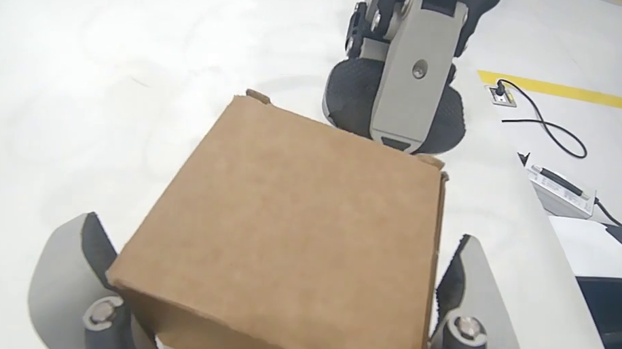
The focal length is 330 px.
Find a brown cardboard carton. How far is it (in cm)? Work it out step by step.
Pixel: (285, 259)
Edges: (158, 201), (431, 302)
Apparent size = sqrt((431 - 158)**2 + (302 - 201)**2) = 291 px
Physical size ~ 8.2 cm
Distance from the camera = focal length * physical size / apparent size = 330 * 8.2 / 291 = 9.3 cm
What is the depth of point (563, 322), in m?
0.18
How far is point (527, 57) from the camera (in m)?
1.59
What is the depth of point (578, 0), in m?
2.18
